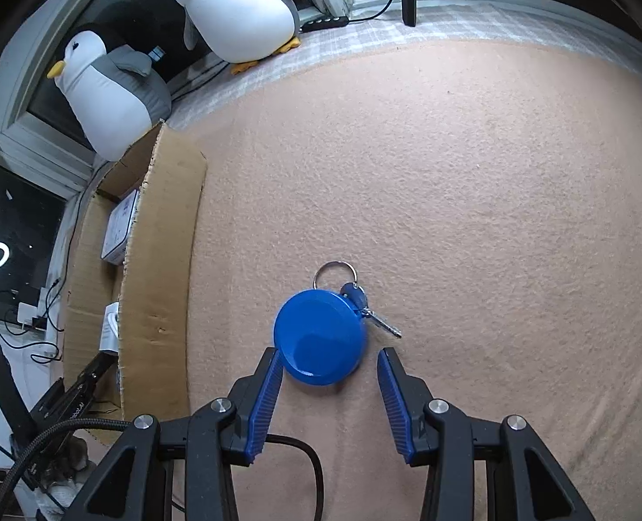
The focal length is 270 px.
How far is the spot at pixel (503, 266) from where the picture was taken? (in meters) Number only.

0.119

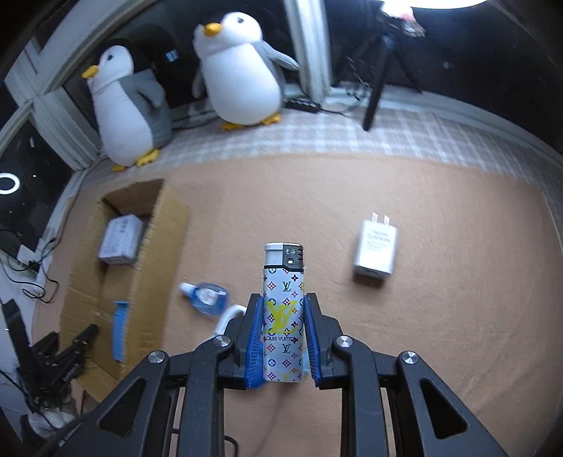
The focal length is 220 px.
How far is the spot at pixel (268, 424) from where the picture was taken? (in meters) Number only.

0.150

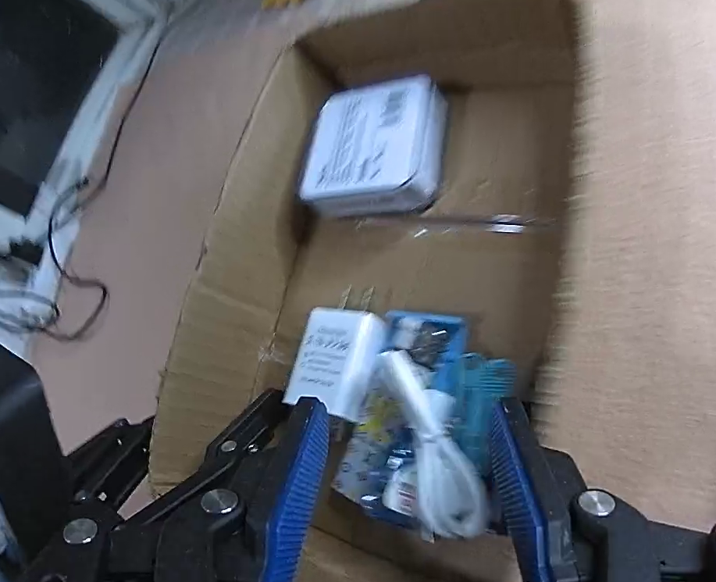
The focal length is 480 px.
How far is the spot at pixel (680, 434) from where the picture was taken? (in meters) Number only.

0.150

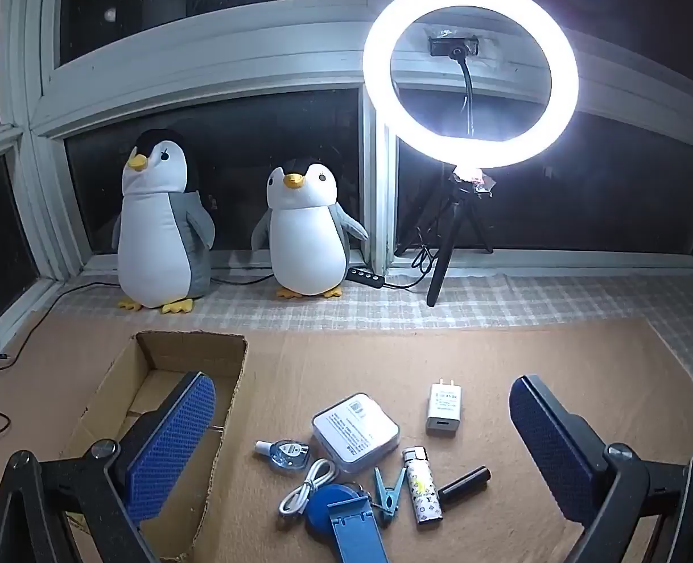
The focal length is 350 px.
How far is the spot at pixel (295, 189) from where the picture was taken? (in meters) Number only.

0.480

